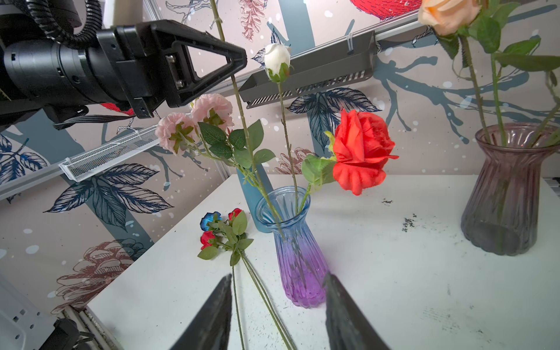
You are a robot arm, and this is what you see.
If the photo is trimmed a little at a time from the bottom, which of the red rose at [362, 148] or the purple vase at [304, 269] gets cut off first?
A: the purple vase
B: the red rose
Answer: A
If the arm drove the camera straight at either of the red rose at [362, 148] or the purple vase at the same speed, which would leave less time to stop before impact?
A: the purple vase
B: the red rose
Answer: B
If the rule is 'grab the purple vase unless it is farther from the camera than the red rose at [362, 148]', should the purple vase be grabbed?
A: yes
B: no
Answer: B
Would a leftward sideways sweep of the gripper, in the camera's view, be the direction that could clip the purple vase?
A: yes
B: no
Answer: B
